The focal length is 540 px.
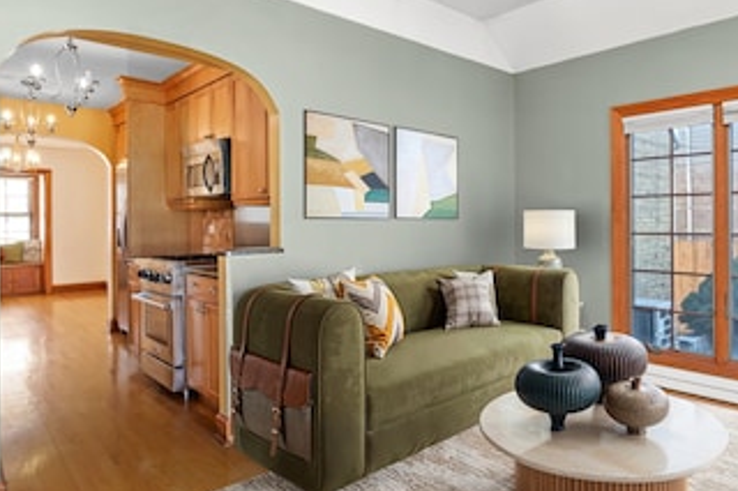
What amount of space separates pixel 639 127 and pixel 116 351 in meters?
5.25

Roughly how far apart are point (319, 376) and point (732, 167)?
2.95 m

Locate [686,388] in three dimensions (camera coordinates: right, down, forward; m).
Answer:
(2.26, 1.02, 3.43)

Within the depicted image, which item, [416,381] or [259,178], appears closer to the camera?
[416,381]

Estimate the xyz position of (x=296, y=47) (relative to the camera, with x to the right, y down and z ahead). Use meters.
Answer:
(-0.39, -1.24, 3.44)

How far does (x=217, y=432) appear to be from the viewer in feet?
11.4

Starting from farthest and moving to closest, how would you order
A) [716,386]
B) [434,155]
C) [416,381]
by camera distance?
[434,155] > [716,386] > [416,381]

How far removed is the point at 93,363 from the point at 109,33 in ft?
11.1

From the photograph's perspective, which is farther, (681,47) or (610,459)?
(681,47)

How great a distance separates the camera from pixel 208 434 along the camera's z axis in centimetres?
348

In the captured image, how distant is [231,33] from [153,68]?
2.50 metres

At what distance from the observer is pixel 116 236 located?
6.55 meters

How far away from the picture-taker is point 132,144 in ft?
18.7

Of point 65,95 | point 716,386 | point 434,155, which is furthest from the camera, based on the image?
point 65,95

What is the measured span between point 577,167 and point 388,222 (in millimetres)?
1623

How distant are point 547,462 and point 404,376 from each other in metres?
0.99

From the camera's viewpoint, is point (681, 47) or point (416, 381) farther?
point (681, 47)

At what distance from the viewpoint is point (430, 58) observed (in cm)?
405

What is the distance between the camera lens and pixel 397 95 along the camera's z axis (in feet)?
12.8

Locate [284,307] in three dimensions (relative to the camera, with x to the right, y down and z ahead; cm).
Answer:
(-35, 29, 272)

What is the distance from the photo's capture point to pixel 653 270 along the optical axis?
3.70 metres

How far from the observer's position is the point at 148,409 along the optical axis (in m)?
4.02

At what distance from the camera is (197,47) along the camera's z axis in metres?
3.11
